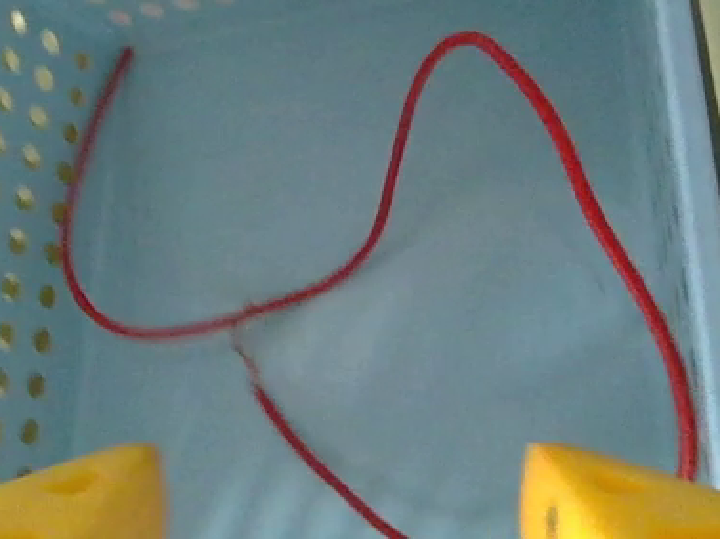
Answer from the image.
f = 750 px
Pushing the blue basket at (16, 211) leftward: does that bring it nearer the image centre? No
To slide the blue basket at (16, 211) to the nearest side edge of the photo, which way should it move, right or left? Left
